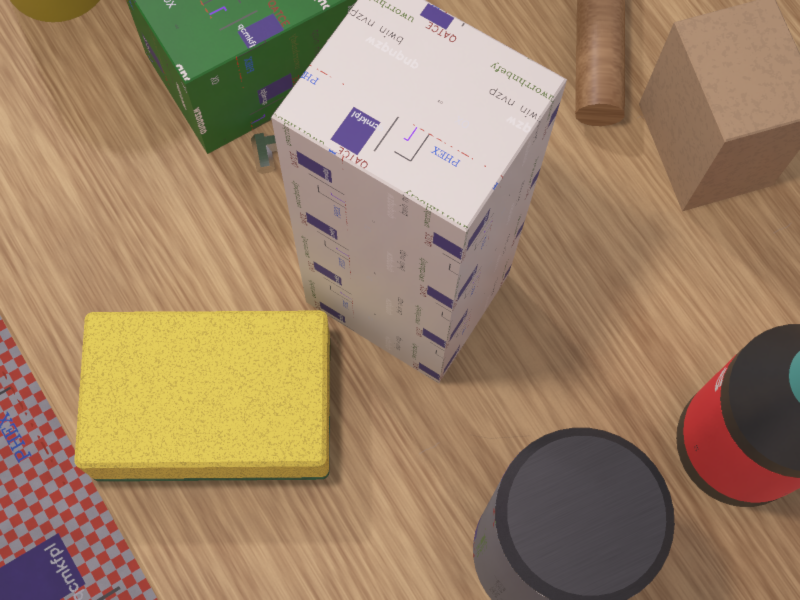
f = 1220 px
[INFO] the can near (575, 521) depth value: 44.4 centimetres
[INFO] sensor-to-sponge near (204, 396) distance: 54.3 centimetres
[INFO] the box near (725, 102) observed depth: 54.2 centimetres
[INFO] measured depth of the point at (371, 94): 40.9 centimetres
[INFO] distance camera to the point at (135, 334): 55.2 centimetres
[INFO] closer: the point at (486, 265) or the point at (678, 290): The point at (486, 265)
